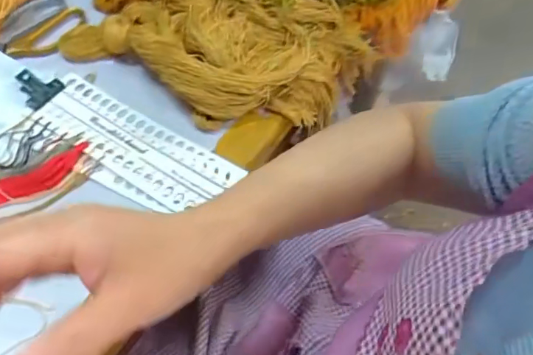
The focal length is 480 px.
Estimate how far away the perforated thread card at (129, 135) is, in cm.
50.2
